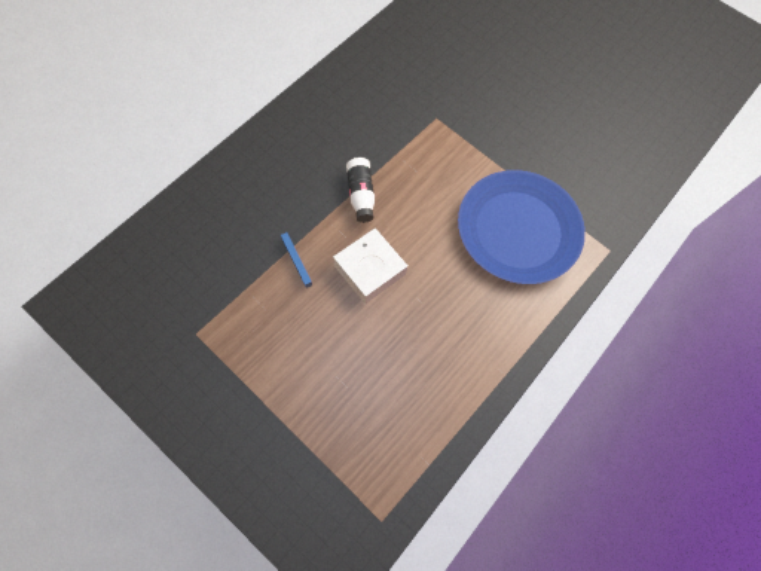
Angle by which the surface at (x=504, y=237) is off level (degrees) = 0
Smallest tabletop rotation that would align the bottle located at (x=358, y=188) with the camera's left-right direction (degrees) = 83
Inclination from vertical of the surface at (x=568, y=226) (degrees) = 63
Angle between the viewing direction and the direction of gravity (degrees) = 22
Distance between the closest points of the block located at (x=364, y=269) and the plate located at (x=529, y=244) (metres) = 0.111
